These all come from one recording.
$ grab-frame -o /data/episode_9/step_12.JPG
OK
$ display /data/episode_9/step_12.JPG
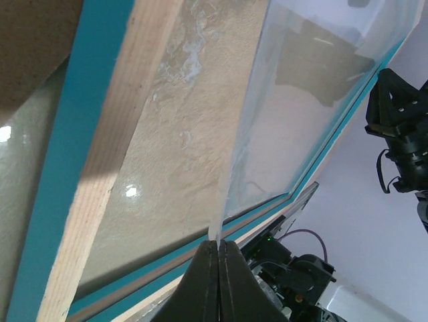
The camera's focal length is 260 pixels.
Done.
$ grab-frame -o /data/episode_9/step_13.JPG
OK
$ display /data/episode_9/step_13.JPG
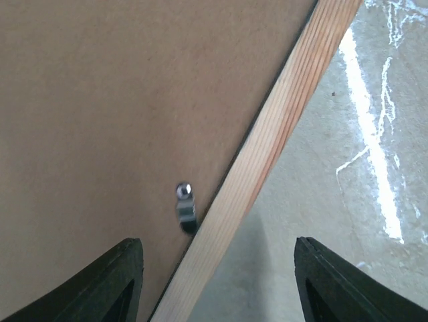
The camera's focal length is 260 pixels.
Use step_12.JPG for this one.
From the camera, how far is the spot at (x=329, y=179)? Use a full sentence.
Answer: From the lens, the spot at (x=329, y=179) is about 29.0 inches away.
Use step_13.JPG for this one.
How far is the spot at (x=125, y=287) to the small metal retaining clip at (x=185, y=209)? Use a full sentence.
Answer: In the real scene, the spot at (x=125, y=287) and the small metal retaining clip at (x=185, y=209) are separated by 2.0 inches, point to point.
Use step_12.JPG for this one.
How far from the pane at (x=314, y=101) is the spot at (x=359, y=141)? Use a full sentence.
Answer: The 3D distance between the spot at (x=359, y=141) and the pane at (x=314, y=101) comes to 17.6 inches.
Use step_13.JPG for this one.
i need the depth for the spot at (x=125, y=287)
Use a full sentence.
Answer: The spot at (x=125, y=287) sits 3.2 inches from the camera.
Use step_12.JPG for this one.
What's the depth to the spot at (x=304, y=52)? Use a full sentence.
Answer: The photo places the spot at (x=304, y=52) at a depth of 7.9 inches.
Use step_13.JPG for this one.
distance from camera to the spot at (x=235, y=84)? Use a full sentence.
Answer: The depth at the spot at (x=235, y=84) is 4.9 inches.
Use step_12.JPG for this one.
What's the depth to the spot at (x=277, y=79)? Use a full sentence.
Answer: The spot at (x=277, y=79) appears at a camera distance of 7.5 inches.
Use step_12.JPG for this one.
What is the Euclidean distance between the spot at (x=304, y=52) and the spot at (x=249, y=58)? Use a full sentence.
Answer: Taking depth into account, the spot at (x=304, y=52) and the spot at (x=249, y=58) are 2.9 inches apart.
